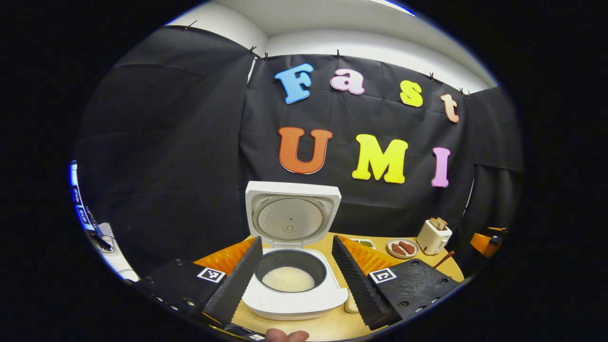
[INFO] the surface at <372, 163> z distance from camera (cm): 77
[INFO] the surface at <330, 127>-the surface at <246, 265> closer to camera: surface at <246, 265>
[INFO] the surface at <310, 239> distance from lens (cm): 41
